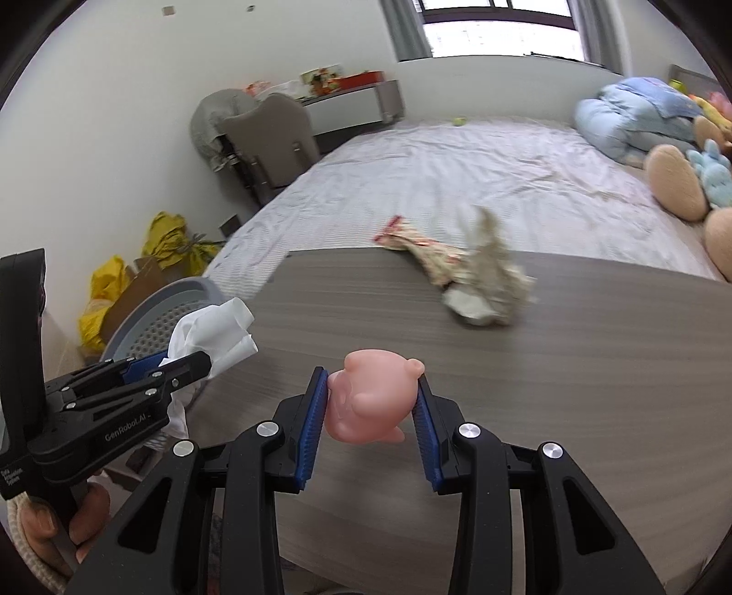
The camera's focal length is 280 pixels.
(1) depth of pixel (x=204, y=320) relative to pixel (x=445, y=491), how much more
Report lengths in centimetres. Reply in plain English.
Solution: Behind pixel (x=445, y=491), at a greater camera distance, sits pixel (x=204, y=320), by 10.8 cm.
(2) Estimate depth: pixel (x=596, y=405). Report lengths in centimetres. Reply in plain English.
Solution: The camera is separated from pixel (x=596, y=405) by 13.9 cm.
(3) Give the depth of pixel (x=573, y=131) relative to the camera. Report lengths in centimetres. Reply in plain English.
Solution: Judging by eye, pixel (x=573, y=131) is 85.6 cm from the camera.
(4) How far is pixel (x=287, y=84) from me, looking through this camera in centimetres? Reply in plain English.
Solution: The camera sees pixel (x=287, y=84) at a depth of 97.4 cm.
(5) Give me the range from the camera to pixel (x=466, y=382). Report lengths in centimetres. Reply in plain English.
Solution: The z-distance from the camera to pixel (x=466, y=382) is 18.5 cm.
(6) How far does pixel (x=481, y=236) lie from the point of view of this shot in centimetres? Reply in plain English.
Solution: The camera is separated from pixel (x=481, y=236) by 18.0 cm.
